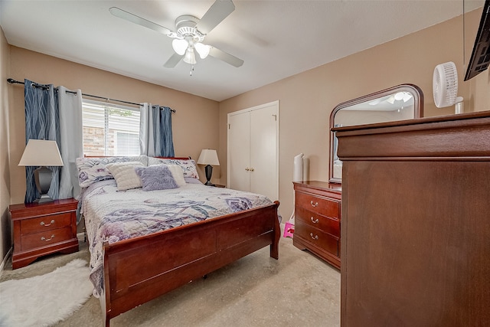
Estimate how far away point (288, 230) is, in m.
3.057
